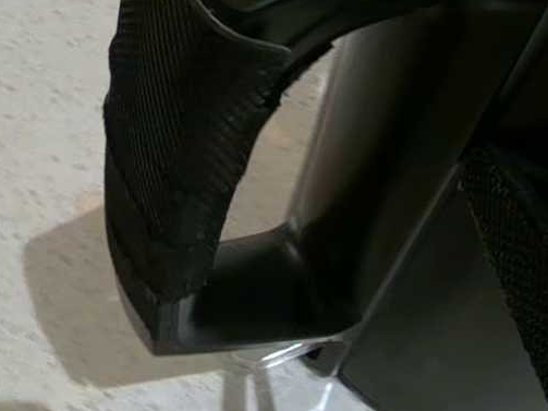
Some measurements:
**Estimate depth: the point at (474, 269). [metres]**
approximately 0.157 m

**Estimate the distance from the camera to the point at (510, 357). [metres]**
approximately 0.175 m

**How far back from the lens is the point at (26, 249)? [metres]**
approximately 0.247 m

